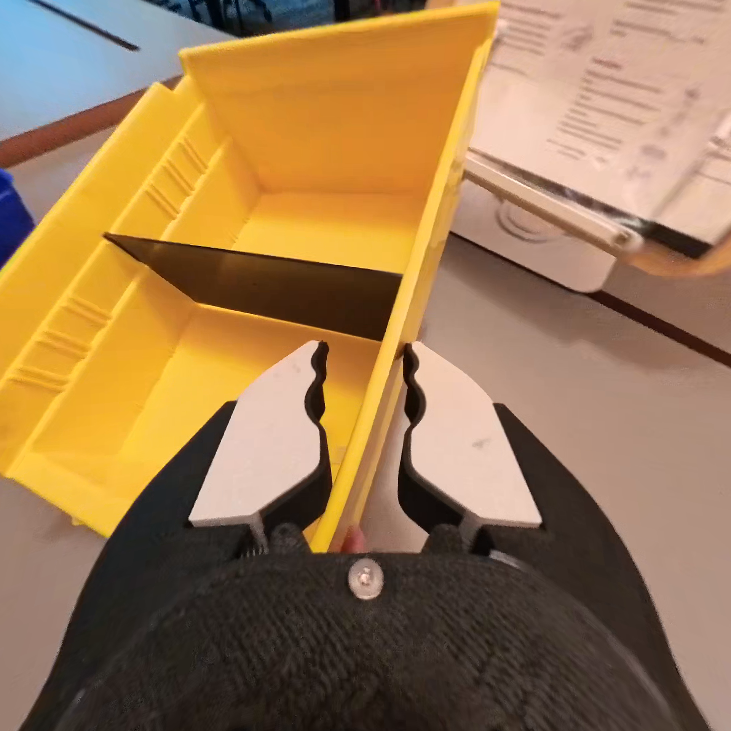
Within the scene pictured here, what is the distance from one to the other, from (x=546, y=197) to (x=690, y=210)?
0.097 m

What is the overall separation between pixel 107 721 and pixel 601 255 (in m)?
0.503

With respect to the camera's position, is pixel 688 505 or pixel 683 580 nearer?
pixel 683 580

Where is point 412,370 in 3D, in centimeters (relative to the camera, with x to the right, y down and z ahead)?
(1.7, 0.2, 11.3)

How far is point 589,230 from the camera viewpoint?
253mm

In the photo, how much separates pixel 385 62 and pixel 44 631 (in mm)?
420

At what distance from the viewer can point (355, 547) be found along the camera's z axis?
13.8 centimetres

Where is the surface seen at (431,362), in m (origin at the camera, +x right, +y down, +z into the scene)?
(0.024, -0.001, 0.111)

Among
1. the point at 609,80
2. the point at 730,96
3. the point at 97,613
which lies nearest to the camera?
the point at 97,613

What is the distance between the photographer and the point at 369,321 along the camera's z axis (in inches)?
7.05

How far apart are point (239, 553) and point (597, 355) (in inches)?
14.54

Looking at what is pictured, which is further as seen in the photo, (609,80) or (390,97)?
(609,80)

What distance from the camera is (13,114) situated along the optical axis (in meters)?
0.471

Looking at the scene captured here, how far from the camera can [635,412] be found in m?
0.285

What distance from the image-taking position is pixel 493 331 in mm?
327

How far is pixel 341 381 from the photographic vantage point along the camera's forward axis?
202 millimetres

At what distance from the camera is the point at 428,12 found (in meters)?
0.155

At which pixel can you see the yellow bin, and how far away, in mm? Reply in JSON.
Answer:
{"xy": [79, 316], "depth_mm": 184}
